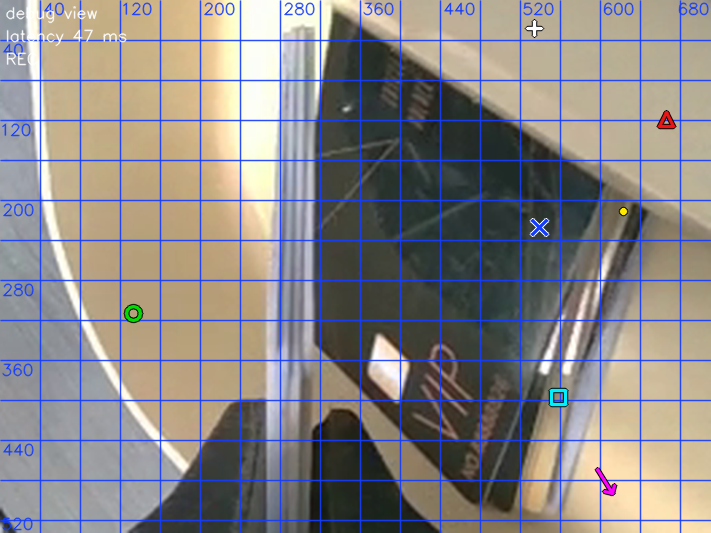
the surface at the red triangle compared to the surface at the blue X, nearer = surface at the red triangle
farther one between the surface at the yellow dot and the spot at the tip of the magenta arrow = spot at the tip of the magenta arrow
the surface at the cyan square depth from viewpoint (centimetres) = 17
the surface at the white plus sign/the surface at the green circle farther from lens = surface at the green circle
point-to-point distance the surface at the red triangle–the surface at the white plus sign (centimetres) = 2
